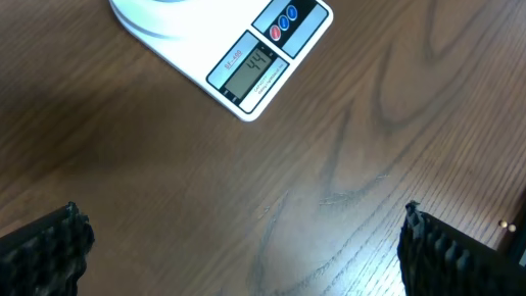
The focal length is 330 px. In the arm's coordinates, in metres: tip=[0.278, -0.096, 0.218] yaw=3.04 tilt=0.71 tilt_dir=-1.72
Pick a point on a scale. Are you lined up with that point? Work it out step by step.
Scale: pixel (235, 36)
Going straight down, the gripper lands at: (234, 207)
Error right in the image: about -0.004 m
Error up in the image: about 0.164 m
Image right, in the arm's axes = (cos(yaw), sin(yaw)) = (cos(3.04), sin(3.04)) = (-0.995, 0.101)
Image up, in the arm's axes = (-sin(yaw), cos(yaw)) = (-0.101, -0.995)
Move = error right * image right + error up * image up = -0.004 * (-0.995, 0.101) + 0.164 * (-0.101, -0.995) = (-0.013, -0.164) m
New position = tip + move = (0.278, -0.096) + (-0.013, -0.164) = (0.265, -0.260) m
Length of the move = sqrt((-0.013)^2 + (-0.164)^2) = 0.165 m
Lined up (within 0.02 m)? 0.165 >= 0.02, so no
